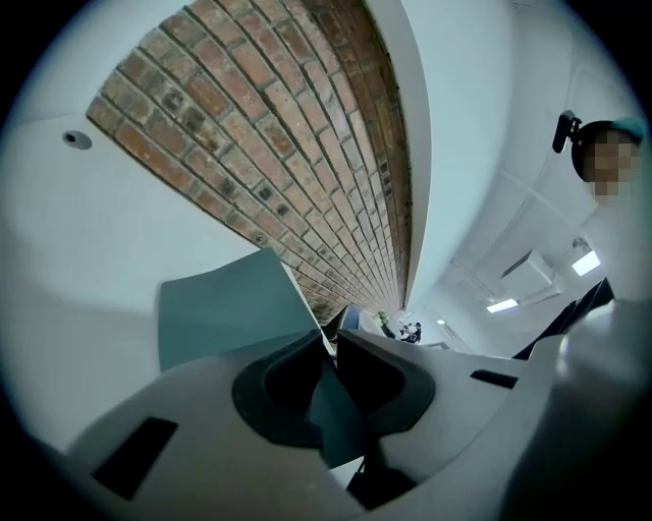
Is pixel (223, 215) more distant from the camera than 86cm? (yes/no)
no
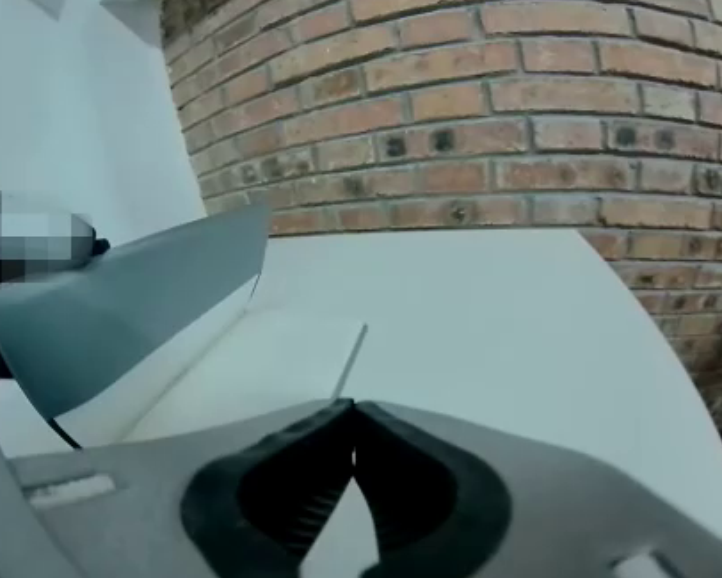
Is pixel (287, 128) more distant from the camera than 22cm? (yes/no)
yes
